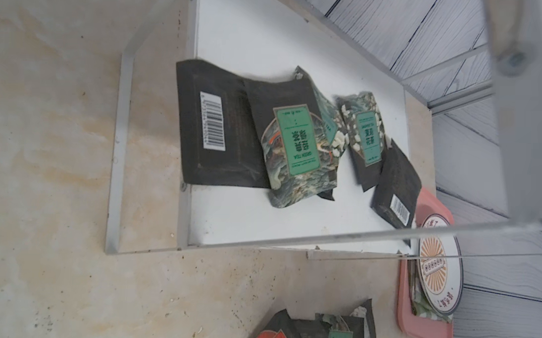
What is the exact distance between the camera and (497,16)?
89 mm

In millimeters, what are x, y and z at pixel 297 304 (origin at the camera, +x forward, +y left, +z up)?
(456, -36, -178)

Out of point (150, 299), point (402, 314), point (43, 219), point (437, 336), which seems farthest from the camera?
point (437, 336)

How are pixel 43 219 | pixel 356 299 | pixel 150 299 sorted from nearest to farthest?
pixel 43 219 < pixel 150 299 < pixel 356 299

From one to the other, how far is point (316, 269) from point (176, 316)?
0.23 metres

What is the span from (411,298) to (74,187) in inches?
23.91

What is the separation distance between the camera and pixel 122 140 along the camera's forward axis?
0.34 metres

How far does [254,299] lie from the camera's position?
410 millimetres

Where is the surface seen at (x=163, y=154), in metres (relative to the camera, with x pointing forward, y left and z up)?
(0.365, 0.120, 0.013)

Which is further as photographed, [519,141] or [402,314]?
[402,314]

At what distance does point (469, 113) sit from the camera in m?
0.85

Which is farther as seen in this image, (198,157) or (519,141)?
(198,157)

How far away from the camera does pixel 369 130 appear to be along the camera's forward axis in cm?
34.1

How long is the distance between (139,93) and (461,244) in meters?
0.78

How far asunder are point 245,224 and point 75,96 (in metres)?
0.22

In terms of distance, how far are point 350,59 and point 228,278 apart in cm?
26.7

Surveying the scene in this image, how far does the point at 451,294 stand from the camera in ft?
2.36

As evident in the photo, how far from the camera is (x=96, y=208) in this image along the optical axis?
310 mm

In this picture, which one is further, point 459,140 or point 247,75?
point 459,140

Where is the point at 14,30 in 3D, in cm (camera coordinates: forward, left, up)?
(29.2, 22.8, 11.4)

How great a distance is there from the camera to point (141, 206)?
33.8cm

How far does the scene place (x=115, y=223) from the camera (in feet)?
1.04

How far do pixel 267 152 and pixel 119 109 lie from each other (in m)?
0.19
